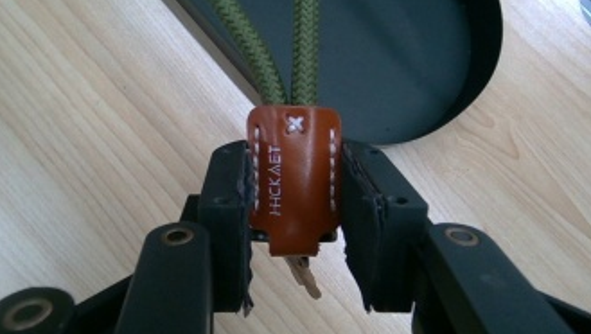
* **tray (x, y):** (421, 43)
